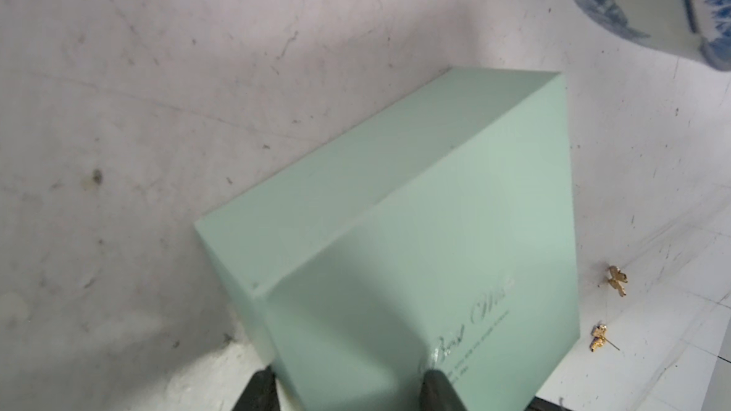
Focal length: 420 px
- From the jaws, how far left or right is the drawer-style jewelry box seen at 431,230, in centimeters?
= right 2.1
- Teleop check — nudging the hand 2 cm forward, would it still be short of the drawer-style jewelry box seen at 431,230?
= Nope
